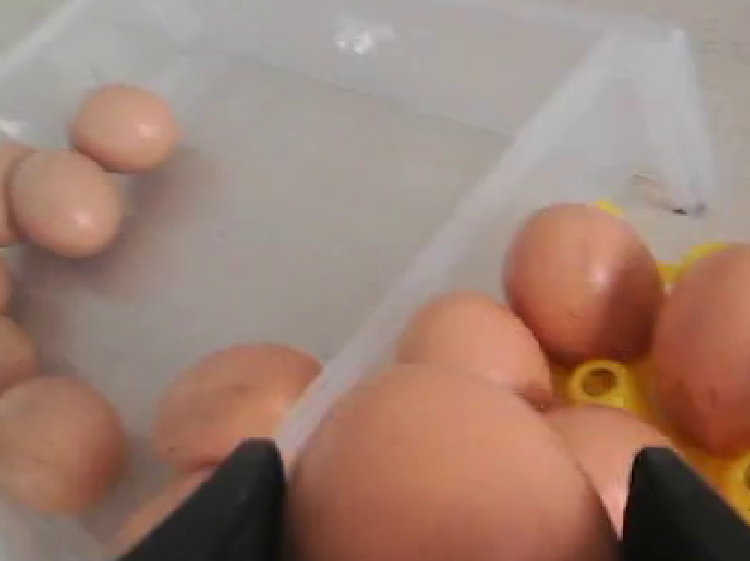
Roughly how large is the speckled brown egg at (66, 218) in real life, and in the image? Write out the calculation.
Real span ≈ 4.7 cm
Endpoints: (66, 152), (66, 255)
Apparent span = 255 − 152 = 103 px
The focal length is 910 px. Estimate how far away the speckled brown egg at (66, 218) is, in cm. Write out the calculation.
Distance = focal length × real span ÷ apparent span = 910 × 4.7 ÷ 103 = 41.5 cm
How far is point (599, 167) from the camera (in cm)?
30.9
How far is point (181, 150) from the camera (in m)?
0.460
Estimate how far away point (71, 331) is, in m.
0.394
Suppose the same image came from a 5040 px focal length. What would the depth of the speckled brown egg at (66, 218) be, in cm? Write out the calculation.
Distance = focal length × real span ÷ apparent span = 5040 × 4.7 ÷ 103 = 230.0 cm
